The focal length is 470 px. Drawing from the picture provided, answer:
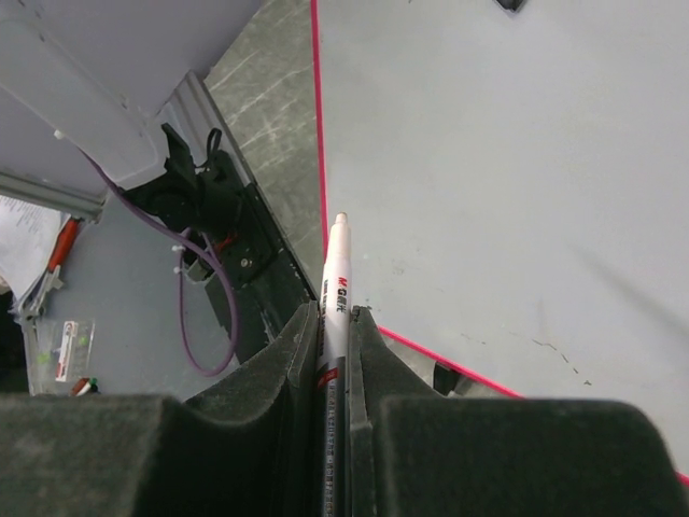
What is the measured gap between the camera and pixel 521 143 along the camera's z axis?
27.3cm

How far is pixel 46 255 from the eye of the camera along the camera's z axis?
2.911 feet

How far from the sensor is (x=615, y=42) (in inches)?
8.88

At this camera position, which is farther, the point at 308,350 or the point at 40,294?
the point at 40,294

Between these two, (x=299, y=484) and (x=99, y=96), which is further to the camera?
(x=99, y=96)

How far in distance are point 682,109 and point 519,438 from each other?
0.816ft

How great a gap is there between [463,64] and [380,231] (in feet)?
0.456

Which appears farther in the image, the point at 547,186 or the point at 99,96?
the point at 99,96

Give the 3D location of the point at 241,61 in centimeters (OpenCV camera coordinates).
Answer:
(-14.7, -28.2, 66.9)

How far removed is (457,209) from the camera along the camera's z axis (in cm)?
31.7

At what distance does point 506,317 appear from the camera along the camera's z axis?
314 millimetres

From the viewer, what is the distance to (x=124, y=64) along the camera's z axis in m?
0.691

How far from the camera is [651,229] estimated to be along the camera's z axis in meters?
0.238

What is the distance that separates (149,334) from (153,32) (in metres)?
0.432

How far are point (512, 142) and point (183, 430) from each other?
10.77 inches

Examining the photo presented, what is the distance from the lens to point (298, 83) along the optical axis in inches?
23.03

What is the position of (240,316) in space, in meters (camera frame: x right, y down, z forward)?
(-0.120, 0.066, 0.543)

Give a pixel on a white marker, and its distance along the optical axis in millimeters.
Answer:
[336, 270], 154 millimeters
